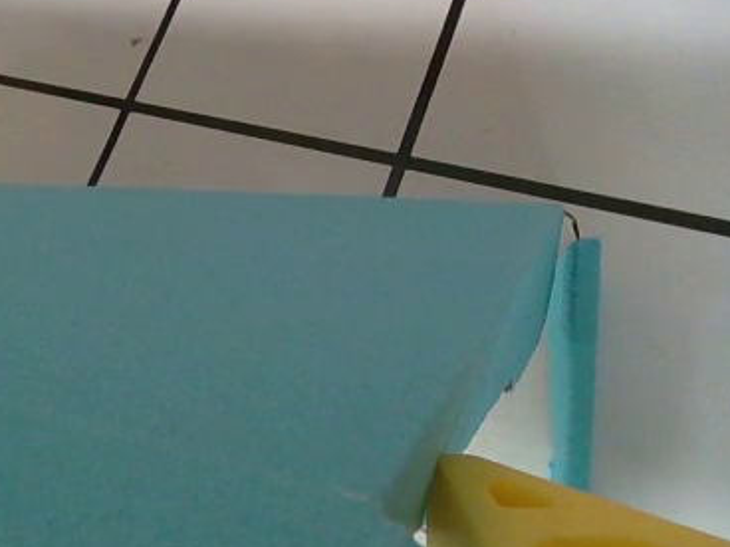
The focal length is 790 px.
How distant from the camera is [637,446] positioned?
0.18m

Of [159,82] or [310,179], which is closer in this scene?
[310,179]

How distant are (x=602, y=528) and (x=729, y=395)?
0.12 m

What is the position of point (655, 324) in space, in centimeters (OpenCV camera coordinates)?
(6.6, 1.1, 18.8)

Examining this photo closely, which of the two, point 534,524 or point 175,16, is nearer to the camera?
point 534,524

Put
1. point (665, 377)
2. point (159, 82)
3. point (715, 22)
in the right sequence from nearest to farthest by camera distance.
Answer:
point (665, 377) → point (715, 22) → point (159, 82)

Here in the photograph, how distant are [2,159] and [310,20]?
120mm

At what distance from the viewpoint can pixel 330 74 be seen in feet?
0.77

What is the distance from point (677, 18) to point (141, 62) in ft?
0.54

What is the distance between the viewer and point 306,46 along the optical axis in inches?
9.44

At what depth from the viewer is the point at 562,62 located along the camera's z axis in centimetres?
21.3

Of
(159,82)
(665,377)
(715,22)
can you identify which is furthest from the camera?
(159,82)

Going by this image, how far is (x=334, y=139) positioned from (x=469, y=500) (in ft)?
0.52

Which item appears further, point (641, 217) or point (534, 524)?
point (641, 217)

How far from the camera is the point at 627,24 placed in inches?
8.32

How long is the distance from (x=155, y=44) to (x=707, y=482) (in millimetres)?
206

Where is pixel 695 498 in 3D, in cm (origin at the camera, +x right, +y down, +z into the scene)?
(6.9, 4.7, 17.6)

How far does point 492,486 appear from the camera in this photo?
0.09 metres

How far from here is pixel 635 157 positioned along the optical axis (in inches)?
7.88

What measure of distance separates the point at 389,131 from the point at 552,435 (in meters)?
0.09

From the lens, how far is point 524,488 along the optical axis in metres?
0.09

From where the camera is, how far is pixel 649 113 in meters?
0.20

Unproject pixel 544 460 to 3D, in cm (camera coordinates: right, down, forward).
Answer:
(4.0, 4.2, 18.7)
